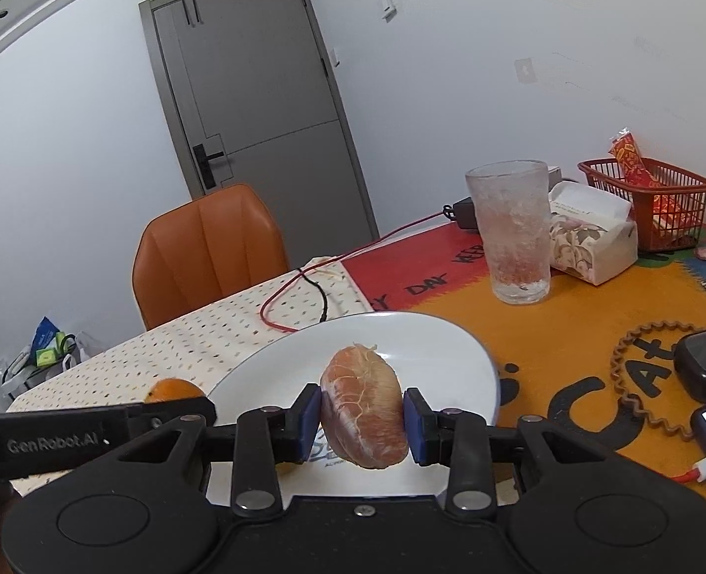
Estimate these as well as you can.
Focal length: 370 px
The point at 342,249 — depth? -> around 2.09 metres
How far away does the point at 156,163 sit from the point where this was shot? -> around 1.66 metres
From the camera's point of view, which is nearer: the point at 267,199 or the point at 663,258? -> the point at 663,258
Is the point at 605,461 less than 0.1 metres out from the lens? Write 1 for yes and 0 for no. -> 1
